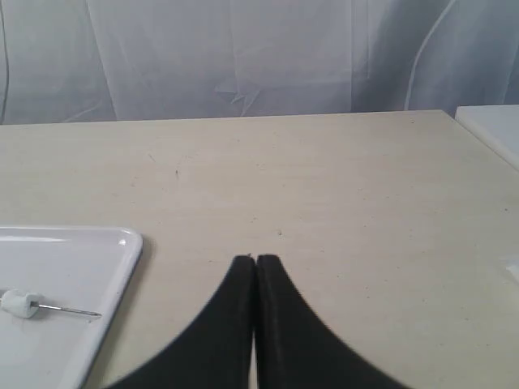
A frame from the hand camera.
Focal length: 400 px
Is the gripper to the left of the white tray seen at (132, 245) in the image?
nope
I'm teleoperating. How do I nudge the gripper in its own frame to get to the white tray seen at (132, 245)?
12.1 centimeters to the left; 13.1 centimeters down; 24.9 centimeters forward
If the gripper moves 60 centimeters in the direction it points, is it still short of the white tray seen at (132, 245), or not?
nope
